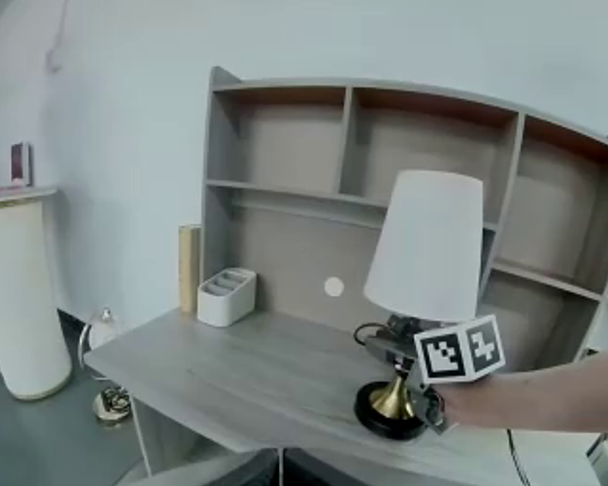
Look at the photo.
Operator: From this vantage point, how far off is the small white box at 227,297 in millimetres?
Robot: 652
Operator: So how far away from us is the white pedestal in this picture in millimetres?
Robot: 714
